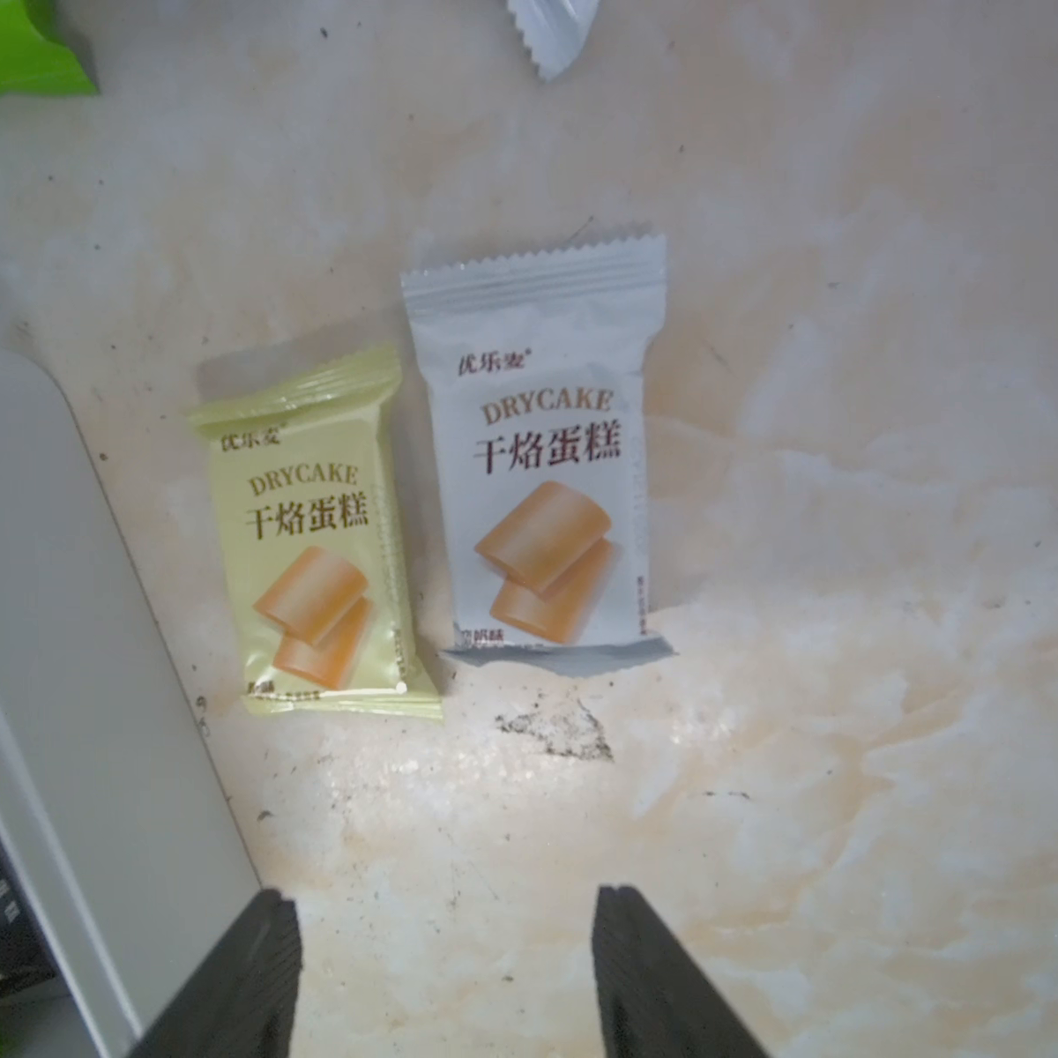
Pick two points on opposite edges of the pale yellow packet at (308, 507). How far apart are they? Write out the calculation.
Real size ≈ 7.4 cm
Edge pixels: (293, 378), (332, 708)
Size in pixels = sqrt((332 - 293)^2 + (708 - 378)^2) = 332 px
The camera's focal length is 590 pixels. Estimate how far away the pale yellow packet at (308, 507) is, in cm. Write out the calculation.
Depth = focal length * real size / size in pixels = 590 * 7.4 / 332 = 13.2 cm
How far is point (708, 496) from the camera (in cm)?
13.6
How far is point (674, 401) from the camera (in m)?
0.134
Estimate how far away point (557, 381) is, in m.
0.124
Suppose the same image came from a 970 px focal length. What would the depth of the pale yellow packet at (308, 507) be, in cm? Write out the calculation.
Depth = focal length * real size / size in pixels = 970 * 7.4 / 332 = 21.6 cm
